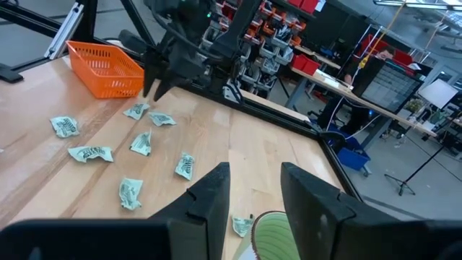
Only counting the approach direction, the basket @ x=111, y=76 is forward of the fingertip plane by 350 millimetres.
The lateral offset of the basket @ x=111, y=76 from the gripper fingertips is 240 millimetres to the left.
